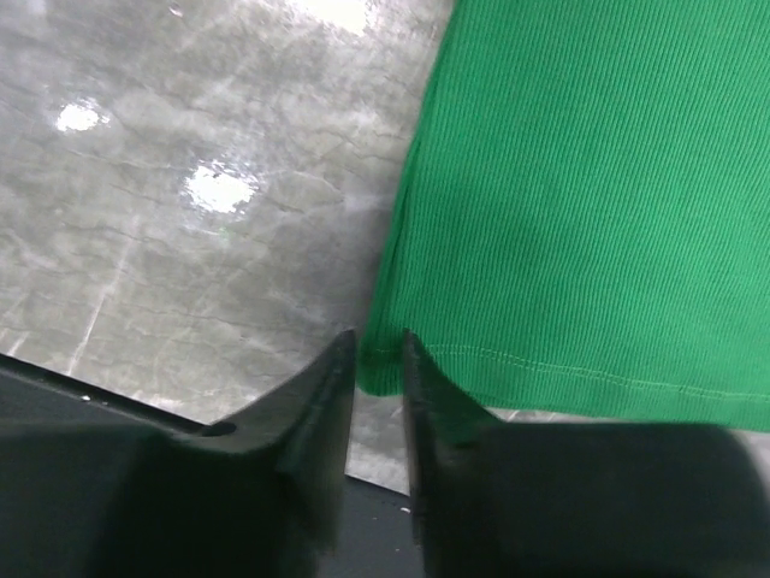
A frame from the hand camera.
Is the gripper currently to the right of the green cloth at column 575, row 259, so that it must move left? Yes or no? no
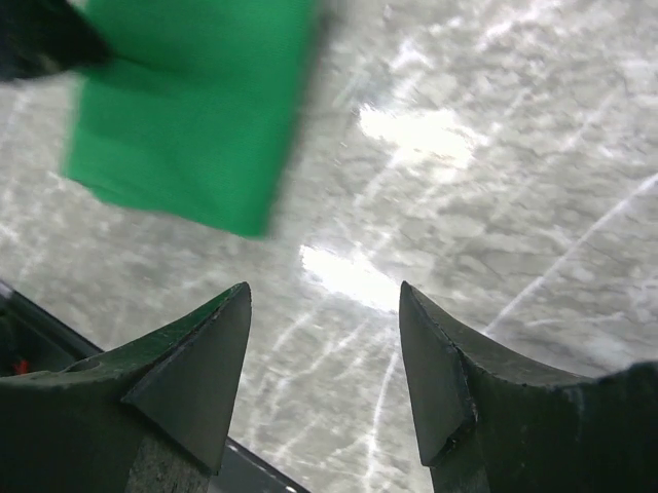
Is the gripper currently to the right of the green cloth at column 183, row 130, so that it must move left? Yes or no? yes
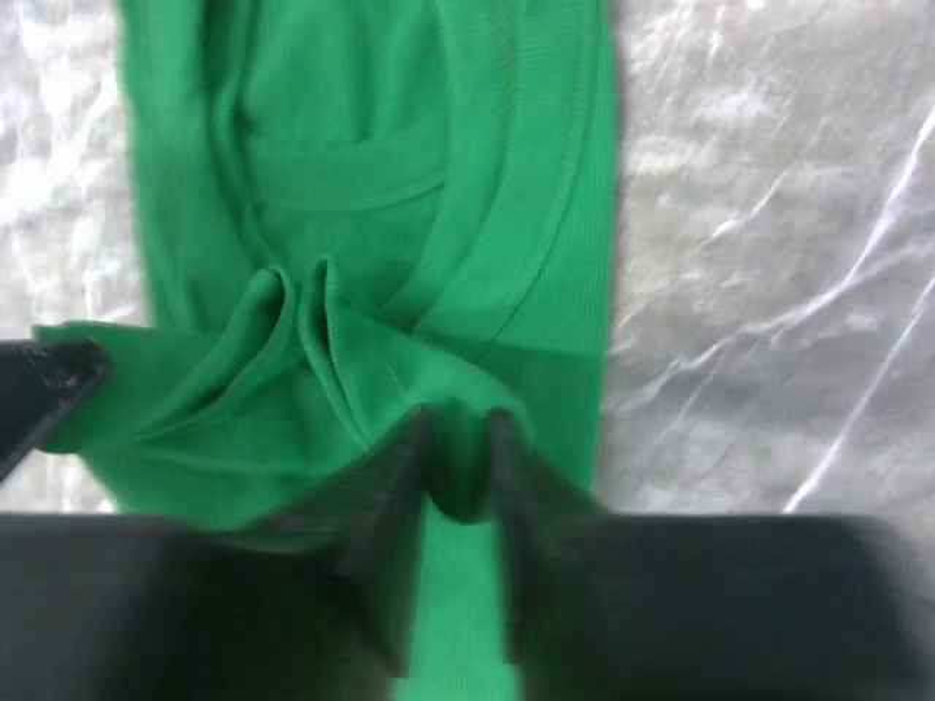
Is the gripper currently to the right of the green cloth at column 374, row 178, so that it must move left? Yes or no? yes
